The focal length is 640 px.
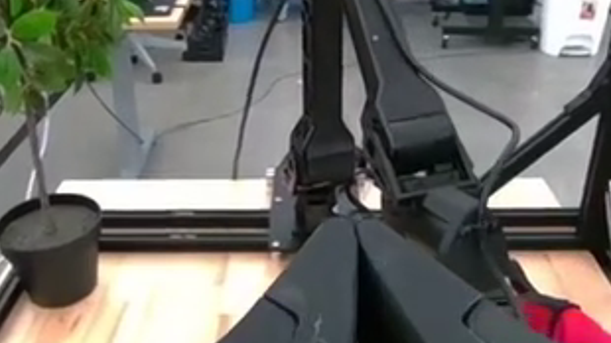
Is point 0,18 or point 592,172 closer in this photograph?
point 0,18

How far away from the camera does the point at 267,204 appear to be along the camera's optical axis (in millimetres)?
943

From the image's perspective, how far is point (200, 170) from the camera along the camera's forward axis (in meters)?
2.752

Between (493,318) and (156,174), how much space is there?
272.4 cm

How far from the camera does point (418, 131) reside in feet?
1.805

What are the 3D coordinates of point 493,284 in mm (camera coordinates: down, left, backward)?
(88, -146, -502)

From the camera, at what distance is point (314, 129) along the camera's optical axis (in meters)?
0.764

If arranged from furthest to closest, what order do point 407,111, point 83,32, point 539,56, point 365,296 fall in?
1. point 539,56
2. point 83,32
3. point 407,111
4. point 365,296

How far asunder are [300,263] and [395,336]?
0.017m

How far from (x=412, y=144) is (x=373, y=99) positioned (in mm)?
55

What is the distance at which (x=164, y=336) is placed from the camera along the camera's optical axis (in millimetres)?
721

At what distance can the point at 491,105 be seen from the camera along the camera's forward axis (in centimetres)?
334.2

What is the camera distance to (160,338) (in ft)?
2.357

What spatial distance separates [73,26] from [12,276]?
1.107ft

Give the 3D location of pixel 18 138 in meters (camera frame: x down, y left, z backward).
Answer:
(-0.155, 1.358, -2.991)

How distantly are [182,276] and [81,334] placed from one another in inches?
5.47

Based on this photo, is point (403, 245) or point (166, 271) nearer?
point (403, 245)

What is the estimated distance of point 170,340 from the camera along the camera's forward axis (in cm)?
71.5

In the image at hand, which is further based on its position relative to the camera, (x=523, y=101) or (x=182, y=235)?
(x=523, y=101)

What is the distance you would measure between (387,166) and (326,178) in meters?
0.248

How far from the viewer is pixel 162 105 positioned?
3.327m

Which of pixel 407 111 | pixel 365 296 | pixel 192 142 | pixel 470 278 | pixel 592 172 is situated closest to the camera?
pixel 365 296

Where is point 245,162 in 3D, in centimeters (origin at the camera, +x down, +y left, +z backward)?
(-4.1, 26.5, -281.3)
